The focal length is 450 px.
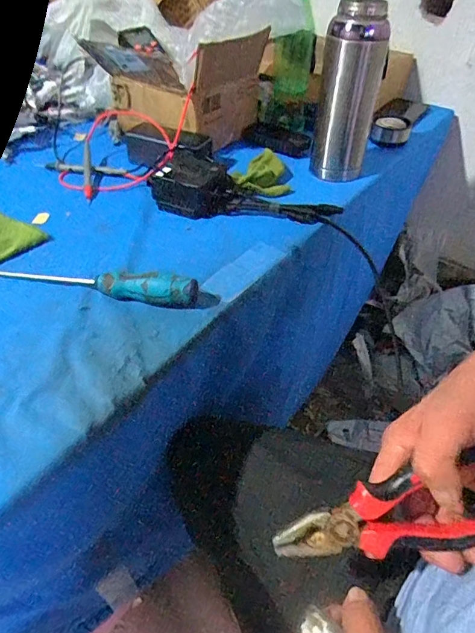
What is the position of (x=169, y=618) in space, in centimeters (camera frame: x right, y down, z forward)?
(-12.0, 53.3, 78.6)

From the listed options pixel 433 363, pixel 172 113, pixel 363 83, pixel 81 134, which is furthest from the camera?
pixel 433 363

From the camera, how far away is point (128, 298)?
1.494 feet

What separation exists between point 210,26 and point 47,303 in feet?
1.69

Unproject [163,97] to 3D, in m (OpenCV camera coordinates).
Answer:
(-0.116, -0.339, 0.692)

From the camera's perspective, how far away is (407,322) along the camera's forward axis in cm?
106.0

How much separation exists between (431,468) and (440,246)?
89.9cm

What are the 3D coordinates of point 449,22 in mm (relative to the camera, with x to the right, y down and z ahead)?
(406, -561, 850)

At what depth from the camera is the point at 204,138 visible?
661 millimetres

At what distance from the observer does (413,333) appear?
105.5 centimetres

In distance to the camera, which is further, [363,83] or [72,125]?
[72,125]

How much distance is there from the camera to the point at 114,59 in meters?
0.66

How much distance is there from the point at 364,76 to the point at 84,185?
40.9 centimetres

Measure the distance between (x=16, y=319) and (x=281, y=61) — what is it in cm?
59.1

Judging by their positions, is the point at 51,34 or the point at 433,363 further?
the point at 433,363

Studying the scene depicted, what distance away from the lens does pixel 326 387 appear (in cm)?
109.8

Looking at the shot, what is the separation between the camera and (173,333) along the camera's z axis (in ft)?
1.41

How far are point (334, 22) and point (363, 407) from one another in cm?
80.7

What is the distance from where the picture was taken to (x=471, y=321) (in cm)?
104.8

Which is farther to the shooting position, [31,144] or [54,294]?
[31,144]

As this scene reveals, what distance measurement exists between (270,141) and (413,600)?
684mm

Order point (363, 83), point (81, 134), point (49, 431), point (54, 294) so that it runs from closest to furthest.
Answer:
point (49, 431)
point (54, 294)
point (363, 83)
point (81, 134)

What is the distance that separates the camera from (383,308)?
1066 mm
